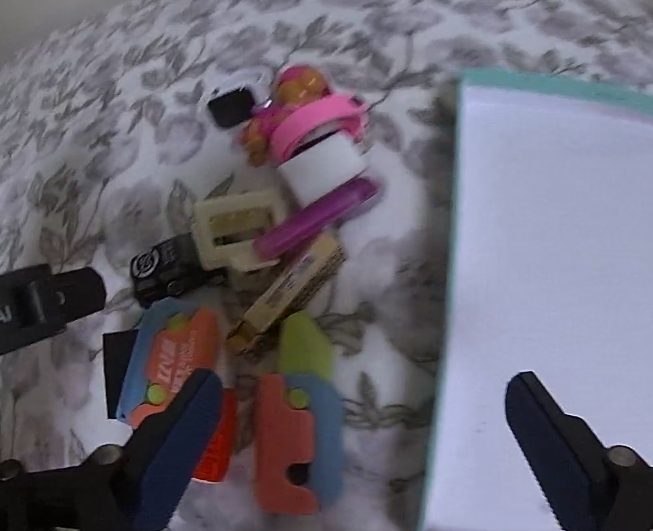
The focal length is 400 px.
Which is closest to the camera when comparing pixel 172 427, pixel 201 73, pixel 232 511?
pixel 172 427

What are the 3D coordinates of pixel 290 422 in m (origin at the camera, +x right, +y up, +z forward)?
(-0.018, -0.073, 0.174)

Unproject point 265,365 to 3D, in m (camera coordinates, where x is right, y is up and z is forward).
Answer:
(-0.033, -0.054, 0.207)

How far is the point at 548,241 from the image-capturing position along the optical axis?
0.645 feet

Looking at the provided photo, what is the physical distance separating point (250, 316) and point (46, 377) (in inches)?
7.20

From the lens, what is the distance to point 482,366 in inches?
7.07

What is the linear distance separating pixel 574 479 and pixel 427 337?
134 millimetres

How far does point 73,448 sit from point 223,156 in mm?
232

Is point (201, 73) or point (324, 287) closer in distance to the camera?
point (324, 287)

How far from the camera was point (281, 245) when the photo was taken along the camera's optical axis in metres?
0.202

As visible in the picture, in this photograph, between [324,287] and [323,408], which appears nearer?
[323,408]

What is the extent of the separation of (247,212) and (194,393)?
0.437 feet

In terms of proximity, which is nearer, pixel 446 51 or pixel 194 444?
pixel 194 444

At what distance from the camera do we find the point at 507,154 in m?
0.225

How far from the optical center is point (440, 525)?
15.3cm

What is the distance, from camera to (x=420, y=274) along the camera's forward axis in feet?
0.689

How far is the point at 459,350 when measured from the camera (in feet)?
0.608

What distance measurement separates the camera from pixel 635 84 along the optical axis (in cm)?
23.3

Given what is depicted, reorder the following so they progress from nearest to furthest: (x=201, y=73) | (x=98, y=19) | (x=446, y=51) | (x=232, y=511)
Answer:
(x=232, y=511)
(x=446, y=51)
(x=201, y=73)
(x=98, y=19)

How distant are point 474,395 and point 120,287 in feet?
0.757

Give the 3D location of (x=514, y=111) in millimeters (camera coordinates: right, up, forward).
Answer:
(129, 108, 238)

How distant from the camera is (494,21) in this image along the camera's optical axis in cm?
28.7

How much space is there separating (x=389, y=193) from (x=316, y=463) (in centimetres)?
15.6
